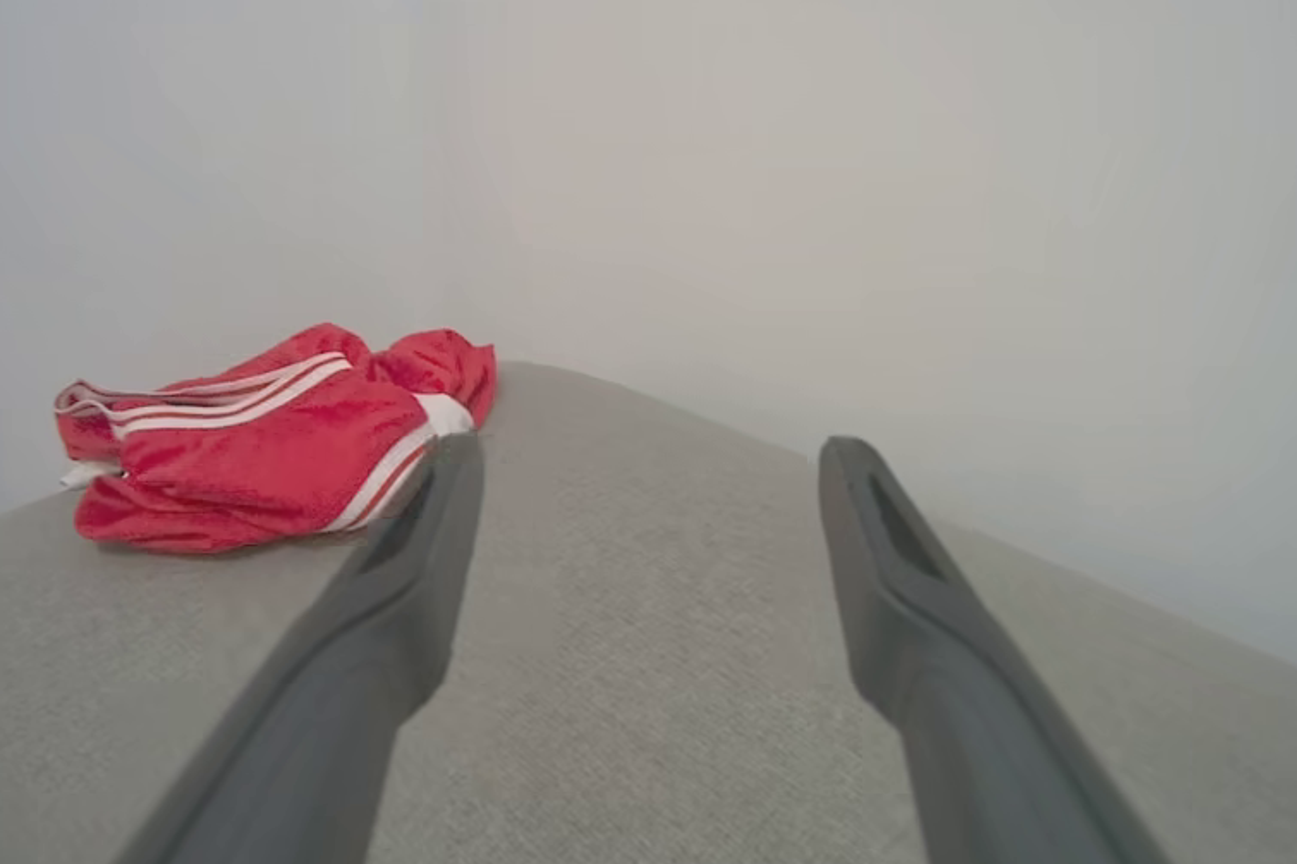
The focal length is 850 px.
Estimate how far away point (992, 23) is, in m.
0.515
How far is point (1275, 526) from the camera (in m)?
0.485
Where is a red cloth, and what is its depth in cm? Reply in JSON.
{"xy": [265, 452], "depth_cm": 40.6}
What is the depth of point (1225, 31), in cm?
44.6
